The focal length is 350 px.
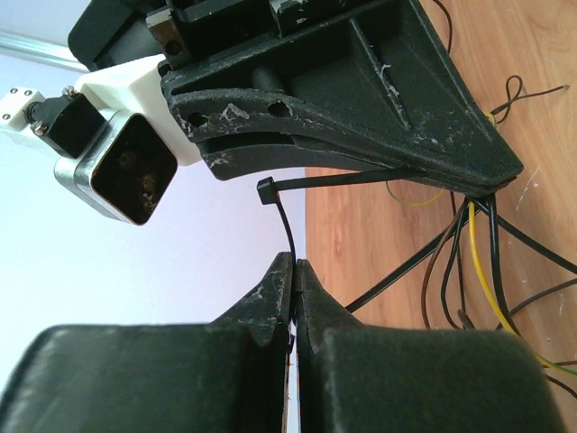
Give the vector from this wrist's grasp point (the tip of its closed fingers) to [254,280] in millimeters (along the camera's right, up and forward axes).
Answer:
(-74, -96, 522)

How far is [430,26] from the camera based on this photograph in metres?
0.126

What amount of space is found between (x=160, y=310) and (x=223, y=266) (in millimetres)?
133

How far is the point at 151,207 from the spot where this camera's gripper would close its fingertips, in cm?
7.9

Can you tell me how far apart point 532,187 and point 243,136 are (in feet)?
0.687

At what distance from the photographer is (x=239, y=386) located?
33mm

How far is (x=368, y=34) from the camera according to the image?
0.440ft

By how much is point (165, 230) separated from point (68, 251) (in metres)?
0.161

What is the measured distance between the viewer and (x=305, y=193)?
0.767 meters

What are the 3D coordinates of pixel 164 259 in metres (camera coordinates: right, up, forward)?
(-0.236, -0.072, 0.639)

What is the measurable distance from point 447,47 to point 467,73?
0.172ft

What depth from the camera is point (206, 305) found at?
62.6cm

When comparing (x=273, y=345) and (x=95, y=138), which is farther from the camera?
(x=95, y=138)

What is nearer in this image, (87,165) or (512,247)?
(87,165)

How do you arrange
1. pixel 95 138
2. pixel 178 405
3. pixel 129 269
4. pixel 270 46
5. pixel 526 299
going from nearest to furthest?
pixel 178 405
pixel 270 46
pixel 95 138
pixel 526 299
pixel 129 269

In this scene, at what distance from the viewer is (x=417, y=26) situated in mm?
129

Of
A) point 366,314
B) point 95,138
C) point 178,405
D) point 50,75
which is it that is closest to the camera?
point 178,405

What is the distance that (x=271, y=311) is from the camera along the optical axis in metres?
0.086

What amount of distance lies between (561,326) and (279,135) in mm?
205

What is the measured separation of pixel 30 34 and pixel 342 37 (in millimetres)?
875

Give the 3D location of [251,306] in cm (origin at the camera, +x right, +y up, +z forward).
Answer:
(-1.1, -2.2, 9.0)

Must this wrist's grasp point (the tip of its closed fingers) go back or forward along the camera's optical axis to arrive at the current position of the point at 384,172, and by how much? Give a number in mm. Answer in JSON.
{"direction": "back", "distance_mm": 18}

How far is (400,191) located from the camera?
40.4cm

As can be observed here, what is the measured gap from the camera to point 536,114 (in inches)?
9.71

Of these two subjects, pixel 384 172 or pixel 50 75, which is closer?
pixel 384 172

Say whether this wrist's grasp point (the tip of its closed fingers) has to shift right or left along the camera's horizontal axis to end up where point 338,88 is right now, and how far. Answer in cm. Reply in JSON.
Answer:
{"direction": "right", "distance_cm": 1.8}

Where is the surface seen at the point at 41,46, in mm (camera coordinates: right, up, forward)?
(-532, 365, 733)
